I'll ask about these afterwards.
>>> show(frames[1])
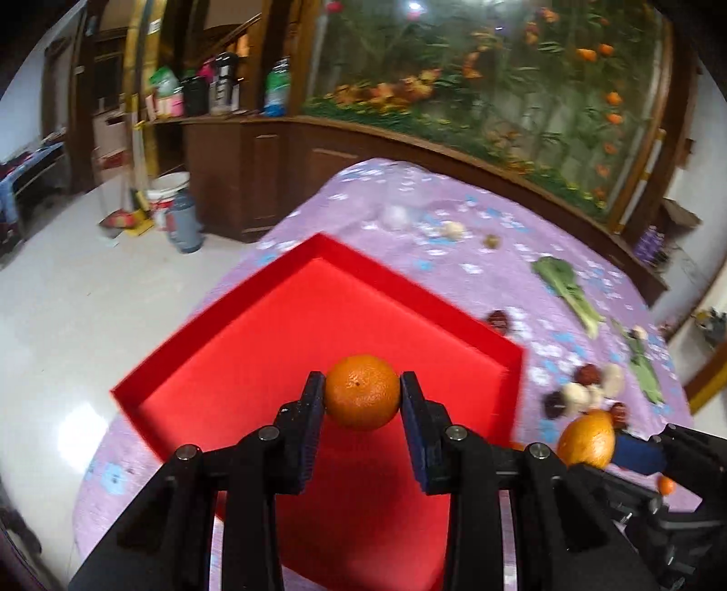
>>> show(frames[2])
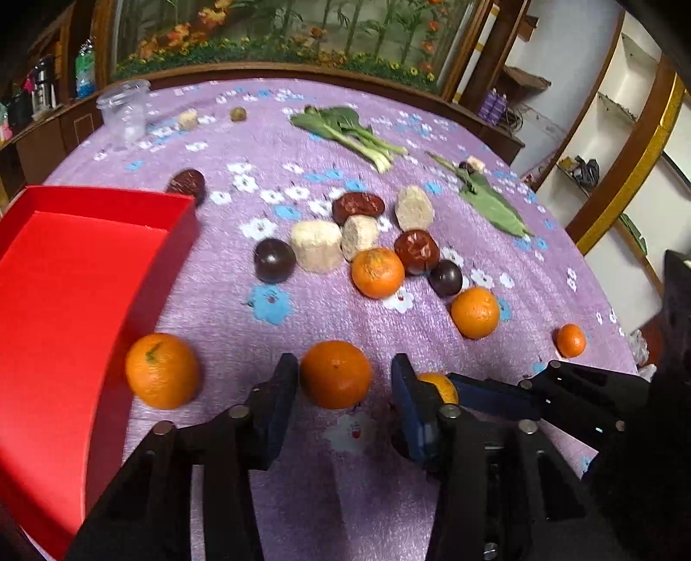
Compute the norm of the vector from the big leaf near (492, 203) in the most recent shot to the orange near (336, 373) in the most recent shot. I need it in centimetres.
31.0 centimetres.
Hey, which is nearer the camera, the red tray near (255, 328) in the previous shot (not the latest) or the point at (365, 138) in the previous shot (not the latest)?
The red tray near (255, 328) in the previous shot (not the latest).
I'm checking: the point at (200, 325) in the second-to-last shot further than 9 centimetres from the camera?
Yes.
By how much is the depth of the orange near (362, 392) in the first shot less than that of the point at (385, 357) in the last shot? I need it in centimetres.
4.2 centimetres.
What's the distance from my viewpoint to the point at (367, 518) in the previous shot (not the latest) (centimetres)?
13.6 centimetres.
